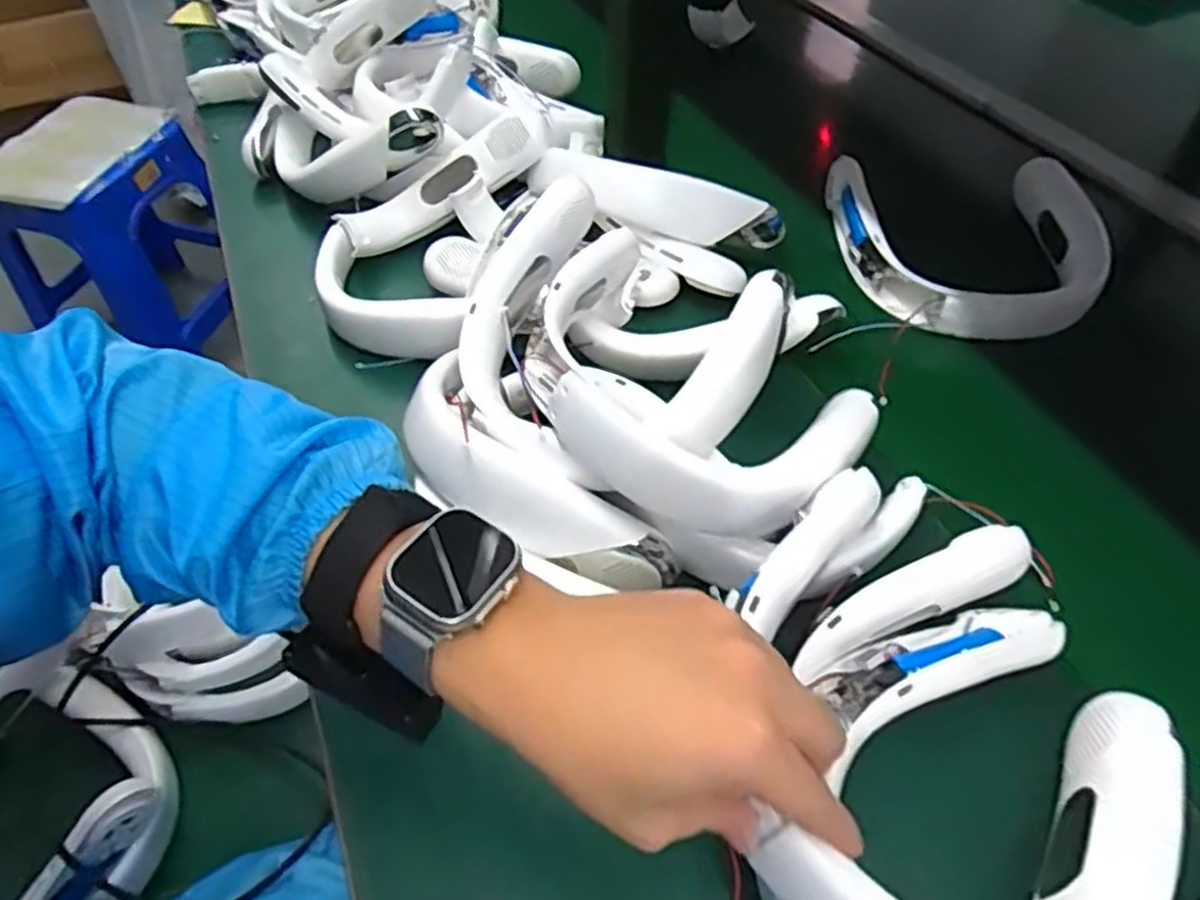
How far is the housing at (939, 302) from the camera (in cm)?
66.3
